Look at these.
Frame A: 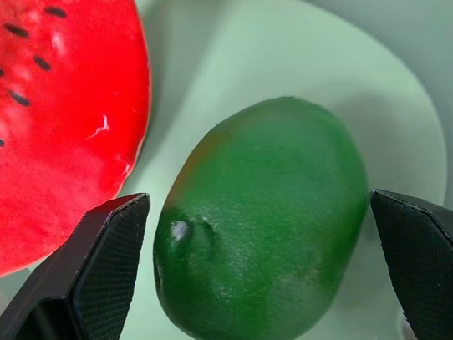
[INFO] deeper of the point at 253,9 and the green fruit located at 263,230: the point at 253,9
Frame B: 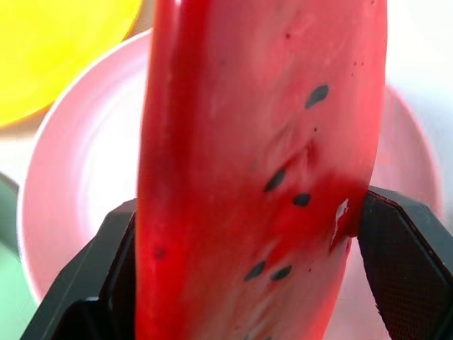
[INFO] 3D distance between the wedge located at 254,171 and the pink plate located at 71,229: 148mm
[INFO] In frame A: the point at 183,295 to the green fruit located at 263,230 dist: 26mm
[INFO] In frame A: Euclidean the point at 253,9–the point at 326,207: 98mm
